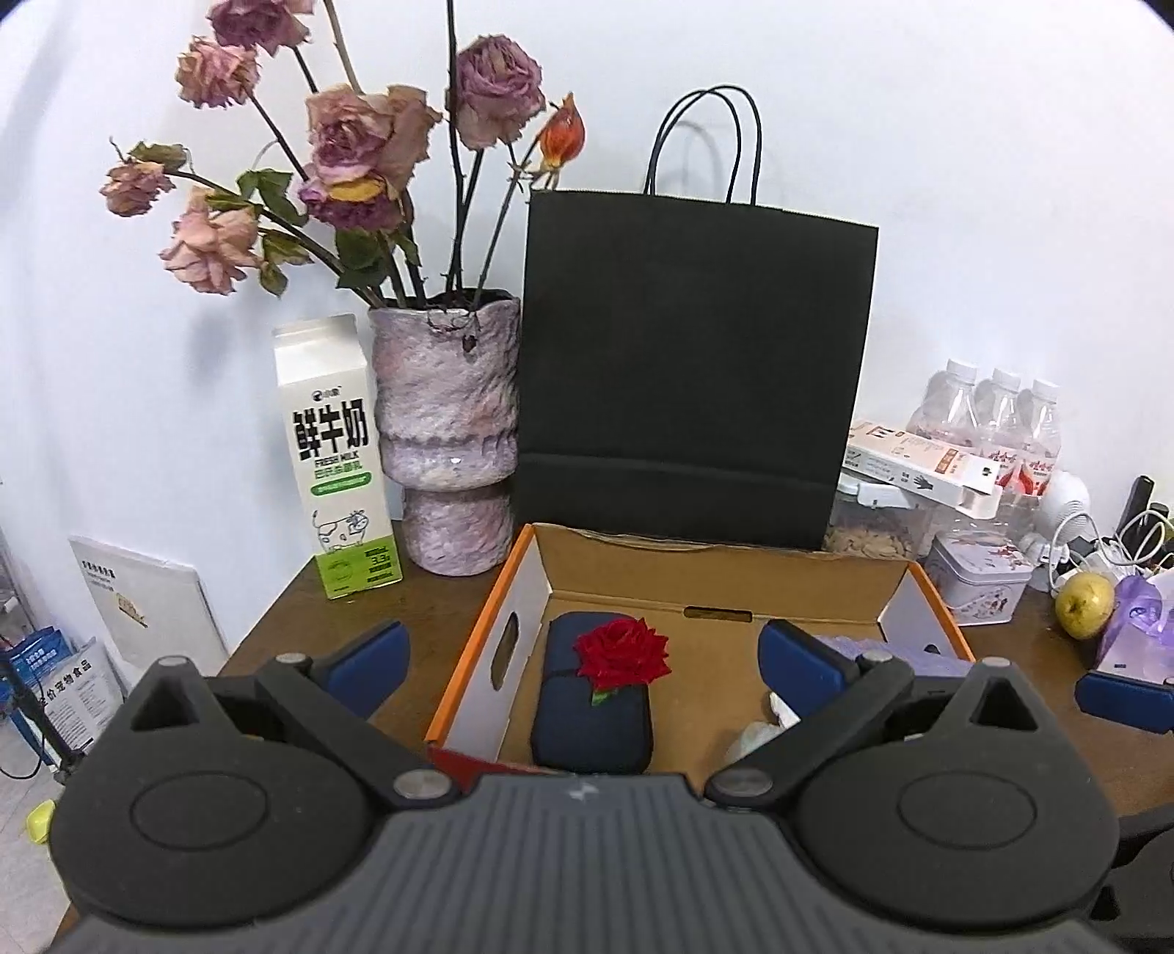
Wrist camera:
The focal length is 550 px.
(1) 4 cm of clearance, enough for the red rose? (yes/no)
Solution: no
(2) In the actual world, the red rose at (622, 650) is how far from the dark blue case at (591, 716), in cm?
Solution: 4.4 cm
(3) i need the depth for the red rose
Give it in cm.
Solution: 31.9 cm
(4) Quick one: depth of the dark blue case, in cm?
Solution: 30.2 cm
